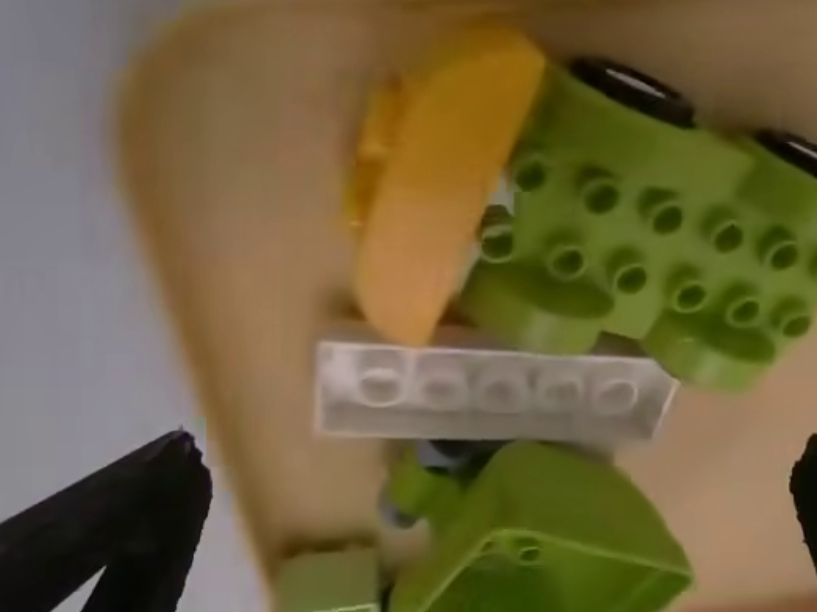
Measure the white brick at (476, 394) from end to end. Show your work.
Actual size ~ 9.8 cm
Endpoints: (315, 387), (669, 404)
Size in pixels = sqrt((669 - 315)**2 + (404 - 387)**2) = 354 px
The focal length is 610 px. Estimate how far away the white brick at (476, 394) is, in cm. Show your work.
Distance from the camera = focal length * actual size / size in pixels = 610 * 9.8 / 354 = 16.9 cm
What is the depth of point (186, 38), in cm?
12.3
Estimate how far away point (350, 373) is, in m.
0.153
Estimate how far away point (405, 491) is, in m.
0.171
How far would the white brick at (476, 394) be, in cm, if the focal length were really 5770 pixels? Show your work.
Distance from the camera = focal length * actual size / size in pixels = 5770 * 9.8 / 354 = 159.7 cm
